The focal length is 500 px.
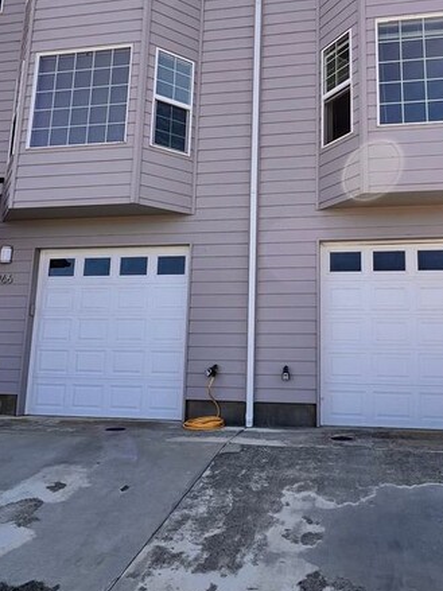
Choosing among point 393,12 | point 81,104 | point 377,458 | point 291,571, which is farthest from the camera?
point 81,104

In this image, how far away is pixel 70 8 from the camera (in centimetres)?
767

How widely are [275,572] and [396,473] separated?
6.07 feet

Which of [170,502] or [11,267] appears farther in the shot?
[11,267]

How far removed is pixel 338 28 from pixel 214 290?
13.6 feet

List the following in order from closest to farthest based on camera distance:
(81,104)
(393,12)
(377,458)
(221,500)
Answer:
1. (221,500)
2. (377,458)
3. (393,12)
4. (81,104)

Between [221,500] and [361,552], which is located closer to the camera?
[361,552]

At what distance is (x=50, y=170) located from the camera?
7.39 meters

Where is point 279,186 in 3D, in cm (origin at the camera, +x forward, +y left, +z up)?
(720, -88, 160)

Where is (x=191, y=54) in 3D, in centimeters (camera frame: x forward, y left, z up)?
(769, 41, 373)

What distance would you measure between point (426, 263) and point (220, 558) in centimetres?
488

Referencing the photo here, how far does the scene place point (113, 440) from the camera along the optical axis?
578 centimetres

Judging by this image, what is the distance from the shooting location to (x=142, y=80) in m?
7.15

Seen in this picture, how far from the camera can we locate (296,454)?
4996 mm

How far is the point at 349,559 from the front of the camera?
297 cm

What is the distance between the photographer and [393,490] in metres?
3.90

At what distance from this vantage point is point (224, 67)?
7.65m

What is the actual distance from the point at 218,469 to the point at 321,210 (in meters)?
3.89

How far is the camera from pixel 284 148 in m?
7.24

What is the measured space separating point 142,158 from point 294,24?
315 centimetres

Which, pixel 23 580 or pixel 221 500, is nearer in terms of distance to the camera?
pixel 23 580

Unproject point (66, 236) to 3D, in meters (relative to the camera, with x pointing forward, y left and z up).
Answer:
(8.01, 2.33, 0.93)

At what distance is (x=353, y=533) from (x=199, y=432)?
3.18m
